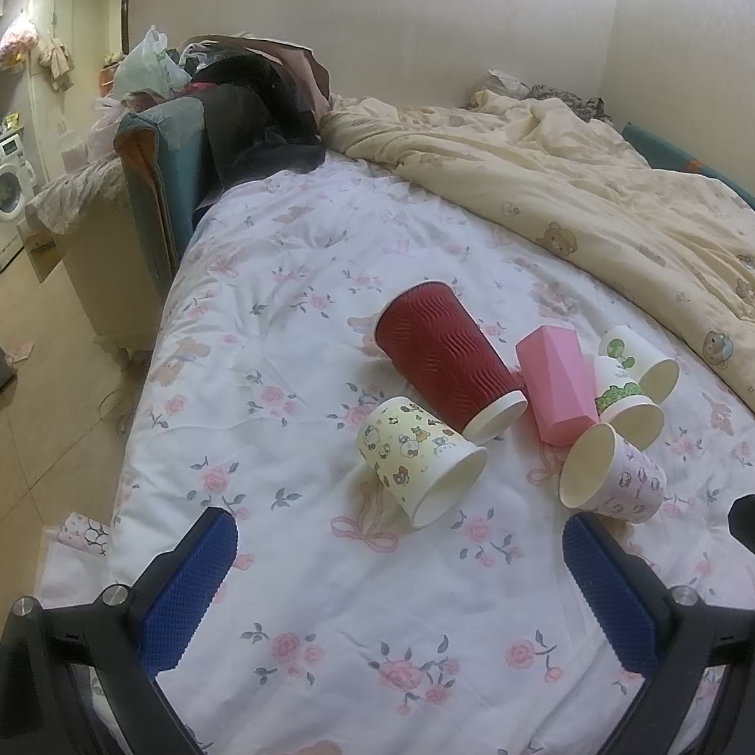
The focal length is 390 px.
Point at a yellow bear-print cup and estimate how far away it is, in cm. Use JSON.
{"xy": [419, 456], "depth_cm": 23.2}
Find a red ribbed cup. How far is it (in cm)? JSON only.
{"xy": [432, 340], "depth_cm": 30.2}
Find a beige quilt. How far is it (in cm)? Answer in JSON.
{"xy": [673, 241], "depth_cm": 53.7}
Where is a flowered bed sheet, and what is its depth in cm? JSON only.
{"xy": [446, 652], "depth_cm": 20.4}
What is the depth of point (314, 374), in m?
0.339
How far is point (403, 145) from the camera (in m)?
0.666
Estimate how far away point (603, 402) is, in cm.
30.0
